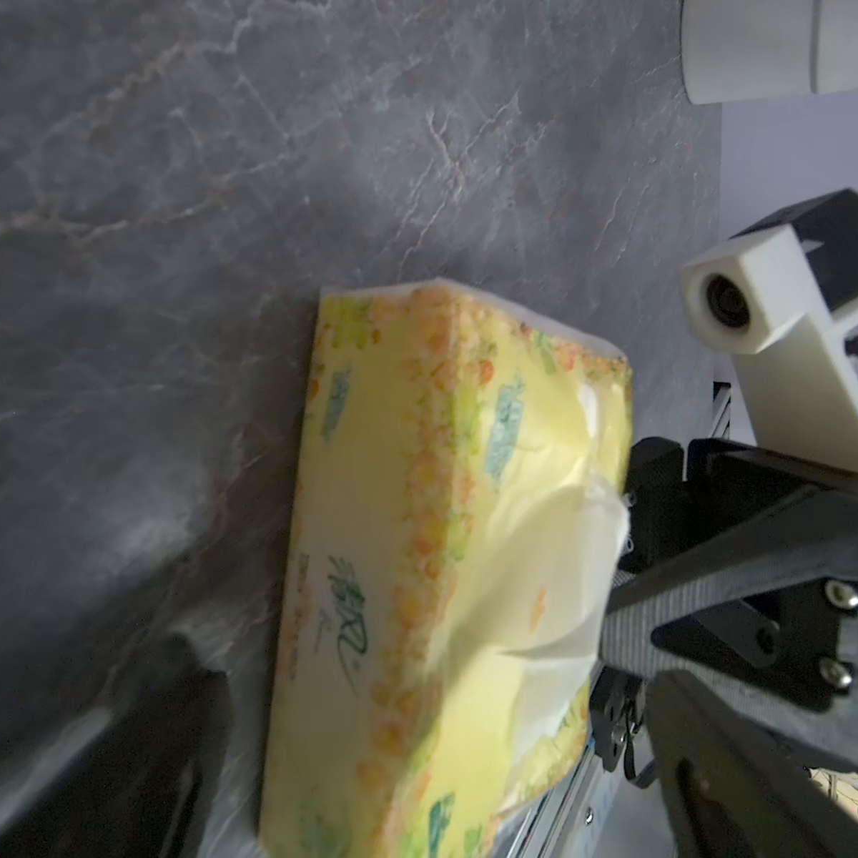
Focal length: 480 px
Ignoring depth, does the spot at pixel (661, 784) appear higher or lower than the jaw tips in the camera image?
lower
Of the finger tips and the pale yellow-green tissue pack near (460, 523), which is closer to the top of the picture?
the pale yellow-green tissue pack near (460, 523)
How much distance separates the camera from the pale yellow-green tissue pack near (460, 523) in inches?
around 3.3 inches
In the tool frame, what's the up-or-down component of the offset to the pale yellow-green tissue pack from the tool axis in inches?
up: 1.4 inches
